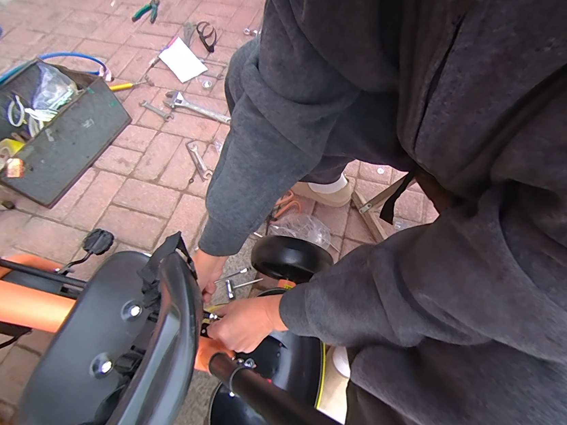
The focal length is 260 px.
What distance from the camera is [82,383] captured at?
317 millimetres

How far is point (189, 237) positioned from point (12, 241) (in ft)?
1.54

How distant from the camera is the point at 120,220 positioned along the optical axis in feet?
2.46

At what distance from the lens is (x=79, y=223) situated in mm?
741

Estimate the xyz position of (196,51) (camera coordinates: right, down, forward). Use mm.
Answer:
(-357, -661, 1078)

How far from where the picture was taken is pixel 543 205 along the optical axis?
148mm

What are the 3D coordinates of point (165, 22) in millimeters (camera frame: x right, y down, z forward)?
(-517, -833, 1156)

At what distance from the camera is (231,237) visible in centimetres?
39.2

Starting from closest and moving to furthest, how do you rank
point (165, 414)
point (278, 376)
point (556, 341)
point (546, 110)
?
point (546, 110) < point (556, 341) < point (165, 414) < point (278, 376)

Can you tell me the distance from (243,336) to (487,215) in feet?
1.13

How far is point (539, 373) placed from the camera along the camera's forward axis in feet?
0.57

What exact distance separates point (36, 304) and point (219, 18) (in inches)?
48.77

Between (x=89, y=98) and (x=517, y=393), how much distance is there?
100.4 cm

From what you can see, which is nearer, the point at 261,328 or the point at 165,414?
the point at 165,414

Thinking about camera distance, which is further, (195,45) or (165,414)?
(195,45)

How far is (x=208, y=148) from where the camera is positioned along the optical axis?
0.87 m

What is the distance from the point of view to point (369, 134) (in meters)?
0.40

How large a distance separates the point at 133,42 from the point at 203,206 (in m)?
0.85

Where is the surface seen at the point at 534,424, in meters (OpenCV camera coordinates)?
(0.150, 0.127, 0.157)

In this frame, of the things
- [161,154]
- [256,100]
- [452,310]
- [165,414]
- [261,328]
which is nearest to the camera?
[165,414]

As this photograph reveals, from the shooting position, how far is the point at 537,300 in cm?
16.0

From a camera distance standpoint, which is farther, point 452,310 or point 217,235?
point 217,235

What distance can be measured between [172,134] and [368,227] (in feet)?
2.35
